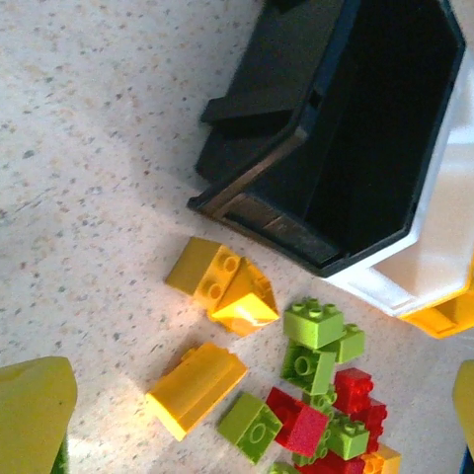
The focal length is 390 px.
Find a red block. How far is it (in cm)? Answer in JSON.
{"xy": [304, 424], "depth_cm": 27.0}
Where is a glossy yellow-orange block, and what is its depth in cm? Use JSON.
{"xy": [210, 370], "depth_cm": 21.0}
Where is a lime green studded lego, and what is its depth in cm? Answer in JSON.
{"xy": [250, 427], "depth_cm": 24.8}
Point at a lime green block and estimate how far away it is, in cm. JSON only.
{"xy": [349, 348], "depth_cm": 29.6}
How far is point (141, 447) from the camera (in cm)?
21.7
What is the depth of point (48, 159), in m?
0.17
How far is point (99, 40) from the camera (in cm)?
17.3
